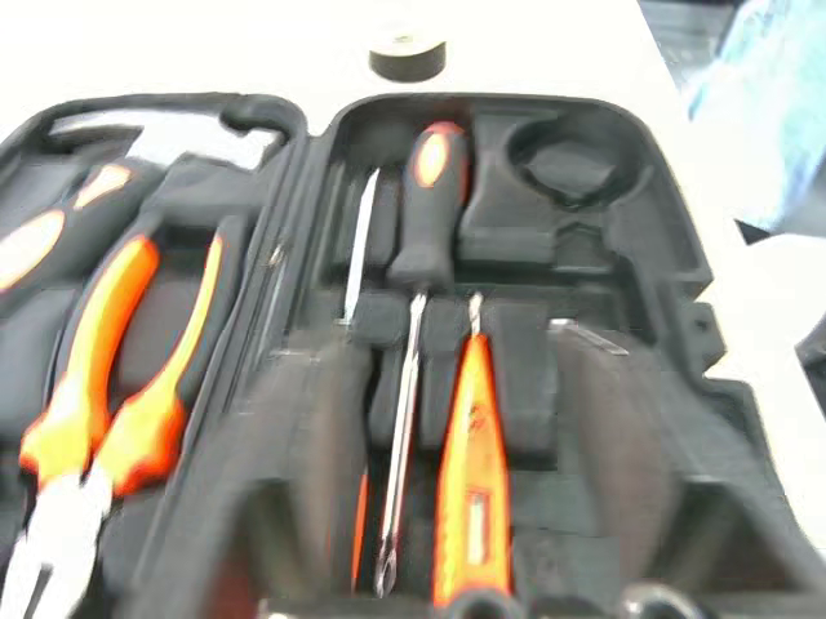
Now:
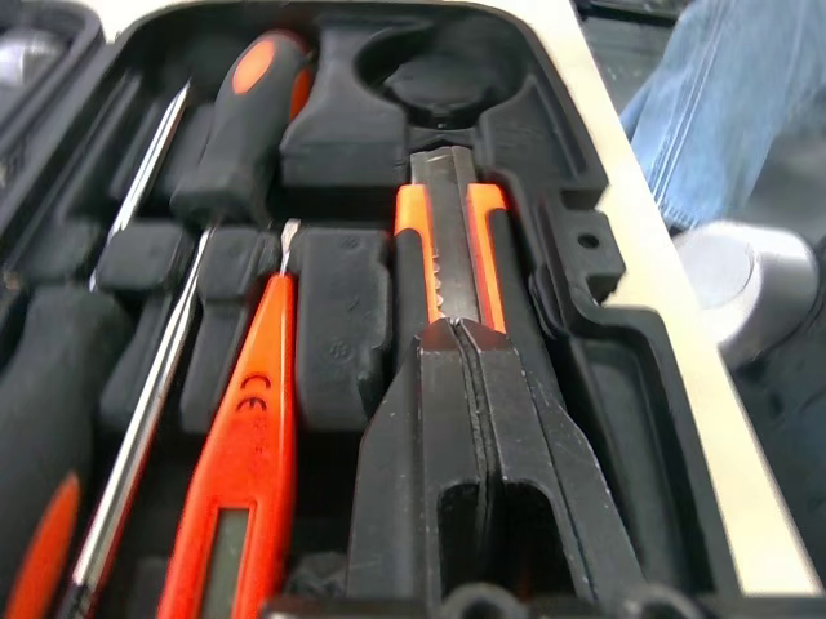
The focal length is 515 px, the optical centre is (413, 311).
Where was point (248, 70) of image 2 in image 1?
[429, 165]
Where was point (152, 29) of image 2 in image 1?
[348, 120]
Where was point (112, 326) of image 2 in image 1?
[368, 369]
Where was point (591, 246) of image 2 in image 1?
[703, 330]
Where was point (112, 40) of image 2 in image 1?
[319, 131]
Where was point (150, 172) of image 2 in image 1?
[364, 245]
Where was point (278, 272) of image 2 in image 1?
[472, 332]
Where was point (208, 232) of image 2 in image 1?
[421, 301]
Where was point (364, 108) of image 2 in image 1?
[519, 198]
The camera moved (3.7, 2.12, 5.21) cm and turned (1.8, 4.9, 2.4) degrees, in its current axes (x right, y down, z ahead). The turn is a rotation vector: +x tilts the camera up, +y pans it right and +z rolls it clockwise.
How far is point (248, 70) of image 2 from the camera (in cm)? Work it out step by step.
Match in image 1: (429, 165)
Lens distortion: small
Corrected for the turn = (429, 165) rotated by (-1.8, -4.9, -2.4) degrees = (379, 183)
Shift in x = 379 - 248 = 131 px
Pixels from centre = 379 - 413 = -34 px
Depth = (focal length × move right - pixels from centre × move ahead) / shift = (515 × 3.7 - (-34) × 5.21) / 131 = (1905.5 - (-177.14)) / 131 = 2082.64 / 131 = 15.9 cm
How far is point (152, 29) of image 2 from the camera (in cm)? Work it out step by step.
Match in image 1: (348, 120)
Lens distortion: small
Corrected for the turn = (348, 120) rotated by (-1.8, -4.9, -2.4) degrees = (296, 139)
Shift in x = 296 - 152 = 144 px
Pixels from centre = 296 - 413 = -117 px
Depth = (focal length × move right - pixels from centre × move ahead) / shift = (515 × 3.7 - (-117) × 5.21) / 144 = (1905.5 - (-609.57)) / 144 = 2515.07 / 144 = 17.5 cm
